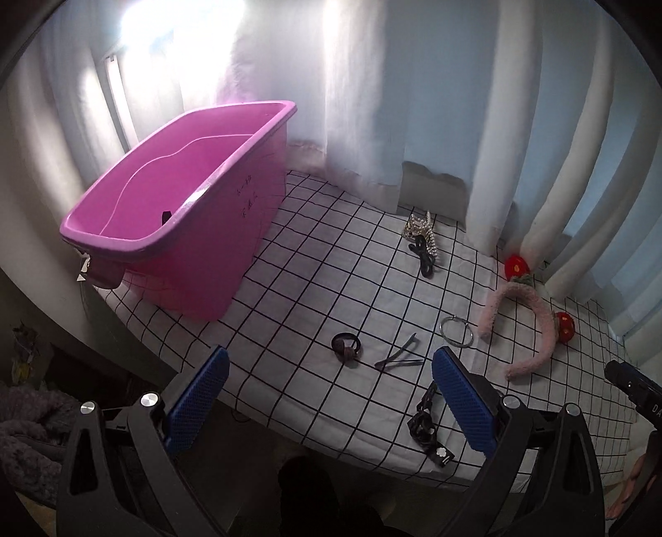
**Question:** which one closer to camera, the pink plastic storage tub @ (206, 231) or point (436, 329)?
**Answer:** The pink plastic storage tub @ (206, 231) is nearer.

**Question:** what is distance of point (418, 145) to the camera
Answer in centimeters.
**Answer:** It's roughly 39.0 centimeters from the lens.

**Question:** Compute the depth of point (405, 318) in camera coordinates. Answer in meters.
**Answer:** 0.336 meters from the camera.

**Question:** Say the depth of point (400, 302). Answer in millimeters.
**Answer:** Somewhere near 350 millimeters.

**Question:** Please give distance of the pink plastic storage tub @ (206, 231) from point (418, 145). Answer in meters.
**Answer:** The distance is about 0.373 meters.

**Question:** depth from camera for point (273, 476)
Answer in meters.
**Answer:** Depth: 0.743 meters.

